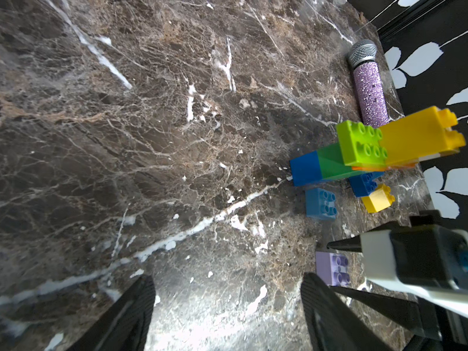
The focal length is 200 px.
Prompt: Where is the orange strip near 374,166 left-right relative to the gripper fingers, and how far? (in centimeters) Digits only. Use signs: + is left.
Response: -12.6

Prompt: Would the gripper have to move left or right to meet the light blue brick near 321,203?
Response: right

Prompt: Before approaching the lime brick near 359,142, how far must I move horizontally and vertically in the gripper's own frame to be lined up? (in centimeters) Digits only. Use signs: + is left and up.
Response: -10.3, 3.8

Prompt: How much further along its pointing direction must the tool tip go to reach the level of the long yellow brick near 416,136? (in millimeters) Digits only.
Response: 83

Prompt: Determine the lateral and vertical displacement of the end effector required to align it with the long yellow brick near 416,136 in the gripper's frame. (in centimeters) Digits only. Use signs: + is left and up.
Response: -14.7, 4.2

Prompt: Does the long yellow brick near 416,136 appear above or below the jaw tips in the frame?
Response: above

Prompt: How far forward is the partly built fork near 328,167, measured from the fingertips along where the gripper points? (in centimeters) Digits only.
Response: 12.3

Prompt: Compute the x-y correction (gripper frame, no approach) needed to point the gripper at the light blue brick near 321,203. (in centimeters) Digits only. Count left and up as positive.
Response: -11.6, -5.2

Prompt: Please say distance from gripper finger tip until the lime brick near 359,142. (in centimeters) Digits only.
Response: 13.6

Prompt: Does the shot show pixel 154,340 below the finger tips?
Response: yes

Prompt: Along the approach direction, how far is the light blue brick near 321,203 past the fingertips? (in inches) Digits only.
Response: 5.2

